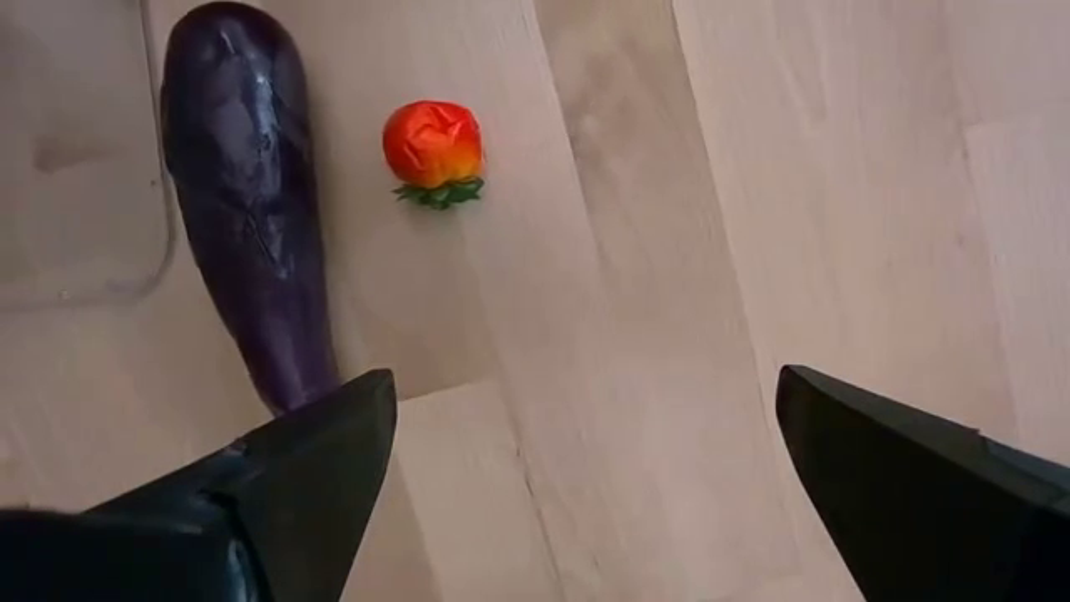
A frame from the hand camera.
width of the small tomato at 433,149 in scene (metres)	0.03
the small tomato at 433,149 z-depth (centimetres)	17
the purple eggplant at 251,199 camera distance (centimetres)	17
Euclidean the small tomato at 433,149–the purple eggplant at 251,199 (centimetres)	6
